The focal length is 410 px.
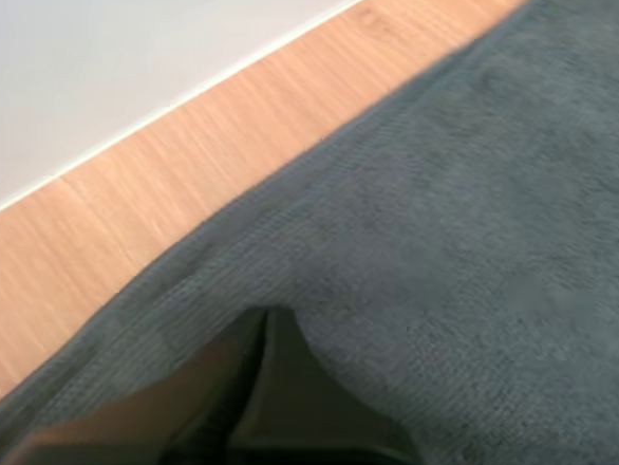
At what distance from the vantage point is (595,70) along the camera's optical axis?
0.159 metres

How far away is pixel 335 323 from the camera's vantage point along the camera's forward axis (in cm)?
13.1

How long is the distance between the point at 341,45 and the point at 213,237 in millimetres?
88

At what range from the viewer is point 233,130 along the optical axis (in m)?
0.143

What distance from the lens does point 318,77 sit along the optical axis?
0.151 metres

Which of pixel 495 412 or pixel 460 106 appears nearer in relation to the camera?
pixel 495 412

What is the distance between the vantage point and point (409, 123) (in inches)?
5.87

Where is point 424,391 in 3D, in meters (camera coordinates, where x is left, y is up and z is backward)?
(-0.036, -0.050, -0.129)

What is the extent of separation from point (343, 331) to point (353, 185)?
0.161 feet

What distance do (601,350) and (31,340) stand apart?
17.9 cm

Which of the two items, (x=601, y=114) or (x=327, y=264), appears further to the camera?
(x=601, y=114)

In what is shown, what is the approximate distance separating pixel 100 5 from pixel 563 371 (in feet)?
0.654

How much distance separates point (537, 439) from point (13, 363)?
158mm

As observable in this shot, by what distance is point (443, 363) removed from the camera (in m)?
0.131

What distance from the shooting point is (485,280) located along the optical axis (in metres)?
0.138

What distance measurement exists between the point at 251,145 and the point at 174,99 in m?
0.032

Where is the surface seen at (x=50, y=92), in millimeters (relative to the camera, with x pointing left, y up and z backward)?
(86, 46, -134)

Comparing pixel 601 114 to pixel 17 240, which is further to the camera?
pixel 601 114

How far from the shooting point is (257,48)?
0.488 ft

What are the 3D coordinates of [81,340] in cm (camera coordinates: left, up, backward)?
(6.7, -3.2, -12.1)

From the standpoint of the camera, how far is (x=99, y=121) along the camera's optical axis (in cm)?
13.3
